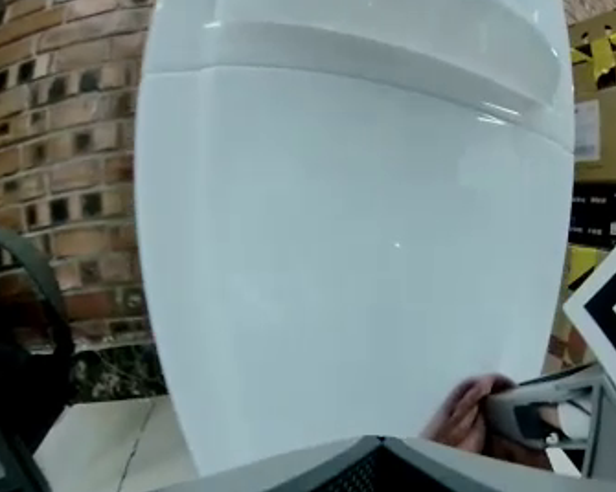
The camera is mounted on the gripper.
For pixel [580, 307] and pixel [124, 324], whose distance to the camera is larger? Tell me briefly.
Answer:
Pixel [124, 324], I'd say.
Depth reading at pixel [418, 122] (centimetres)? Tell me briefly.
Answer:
I'd say 14 cm.
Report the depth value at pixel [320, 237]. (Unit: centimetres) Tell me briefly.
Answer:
The camera is 13 cm from pixel [320, 237].
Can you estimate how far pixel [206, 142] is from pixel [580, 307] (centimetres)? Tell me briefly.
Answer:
They're about 16 cm apart.
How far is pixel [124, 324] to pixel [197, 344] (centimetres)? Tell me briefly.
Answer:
It comes to 51 cm.
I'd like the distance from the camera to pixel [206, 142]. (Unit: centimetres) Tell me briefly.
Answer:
Approximately 12 cm.
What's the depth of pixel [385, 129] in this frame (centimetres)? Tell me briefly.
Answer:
About 13 cm from the camera.
